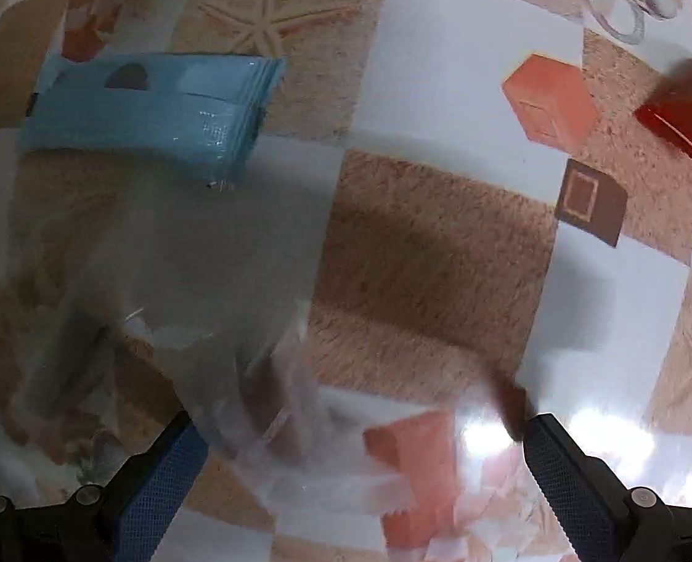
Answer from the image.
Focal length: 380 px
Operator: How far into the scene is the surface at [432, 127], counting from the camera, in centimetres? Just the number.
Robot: 9
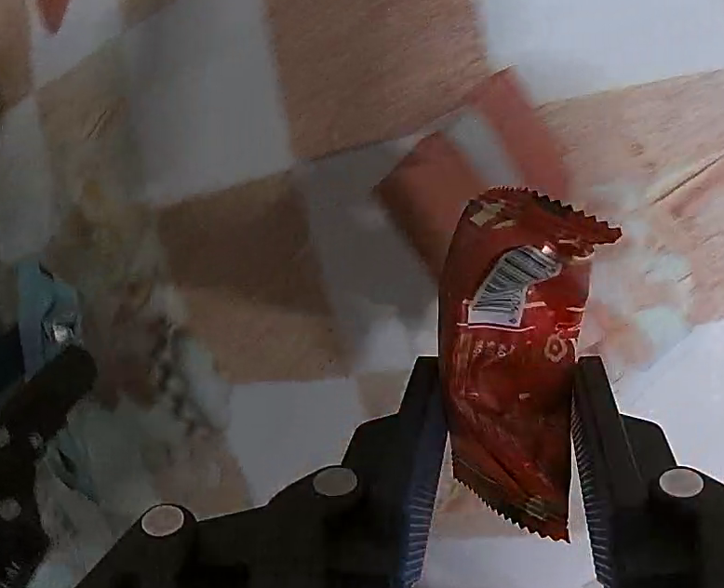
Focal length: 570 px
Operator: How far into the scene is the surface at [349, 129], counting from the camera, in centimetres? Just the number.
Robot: 13
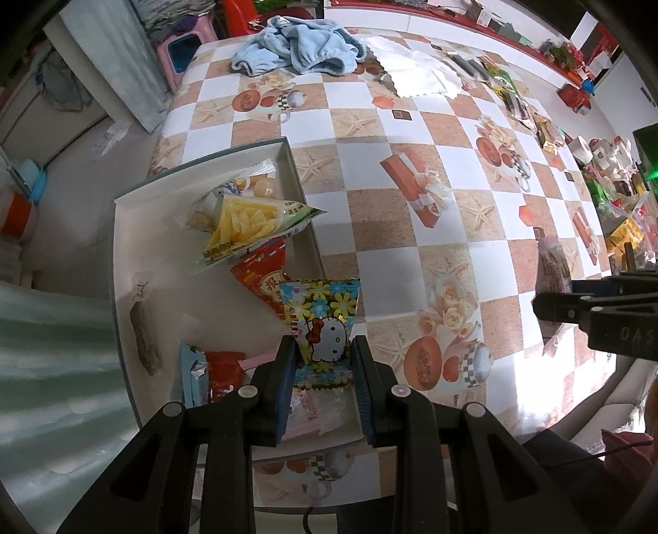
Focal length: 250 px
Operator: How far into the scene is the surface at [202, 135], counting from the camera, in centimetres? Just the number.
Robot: 25
